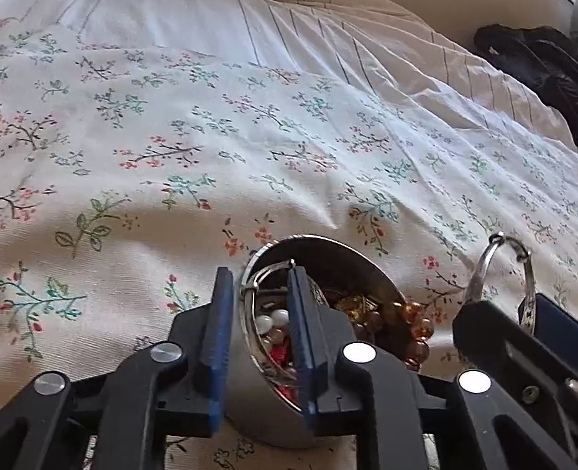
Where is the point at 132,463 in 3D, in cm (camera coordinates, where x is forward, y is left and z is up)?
(5.3, 2.5, -4.0)

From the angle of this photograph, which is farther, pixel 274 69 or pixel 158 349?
pixel 274 69

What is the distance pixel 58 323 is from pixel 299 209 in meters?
0.15

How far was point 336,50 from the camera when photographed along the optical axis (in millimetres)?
584

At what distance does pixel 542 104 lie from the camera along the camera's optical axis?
70.7 centimetres

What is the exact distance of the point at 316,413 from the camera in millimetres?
71

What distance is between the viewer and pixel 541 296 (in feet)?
0.52

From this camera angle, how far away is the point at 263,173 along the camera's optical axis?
0.877 ft

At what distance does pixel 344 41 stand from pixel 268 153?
1.343 ft

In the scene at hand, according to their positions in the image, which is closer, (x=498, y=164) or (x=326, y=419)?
(x=326, y=419)

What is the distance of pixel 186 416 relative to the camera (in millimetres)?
70

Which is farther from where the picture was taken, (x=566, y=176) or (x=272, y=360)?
(x=566, y=176)

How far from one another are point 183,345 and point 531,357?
0.10 meters

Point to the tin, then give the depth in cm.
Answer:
[258, 406], 14.4 cm

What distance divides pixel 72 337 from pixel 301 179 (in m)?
0.19

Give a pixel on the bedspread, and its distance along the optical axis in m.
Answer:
(10, 126), 0.228 m

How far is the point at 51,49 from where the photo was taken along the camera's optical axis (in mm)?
311

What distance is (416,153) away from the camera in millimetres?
388

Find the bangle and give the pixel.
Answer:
[501, 269]

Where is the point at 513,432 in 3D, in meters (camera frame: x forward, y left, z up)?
(0.058, -0.044, -0.040)
